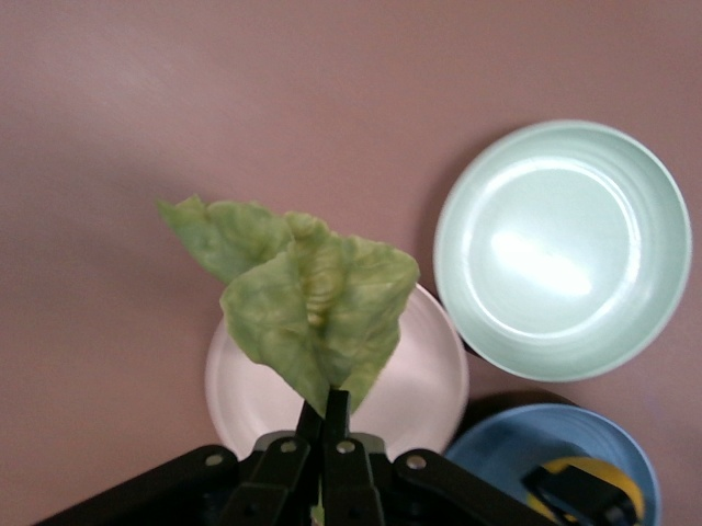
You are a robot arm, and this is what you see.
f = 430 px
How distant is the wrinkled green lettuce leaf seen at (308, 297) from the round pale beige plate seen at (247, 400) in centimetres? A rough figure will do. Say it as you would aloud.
twenty-three centimetres
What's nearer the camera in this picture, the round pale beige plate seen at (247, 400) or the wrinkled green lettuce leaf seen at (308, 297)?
the wrinkled green lettuce leaf
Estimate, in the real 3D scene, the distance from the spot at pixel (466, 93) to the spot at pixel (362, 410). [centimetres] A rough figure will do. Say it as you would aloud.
twenty-six centimetres
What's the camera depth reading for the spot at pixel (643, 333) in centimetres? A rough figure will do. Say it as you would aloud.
thirty-three centimetres
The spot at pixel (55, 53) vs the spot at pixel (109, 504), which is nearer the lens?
the spot at pixel (109, 504)
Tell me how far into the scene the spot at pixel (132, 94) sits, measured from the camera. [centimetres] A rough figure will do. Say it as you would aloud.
thirty-two centimetres
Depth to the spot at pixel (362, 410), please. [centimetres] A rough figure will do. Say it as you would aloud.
thirty-four centimetres
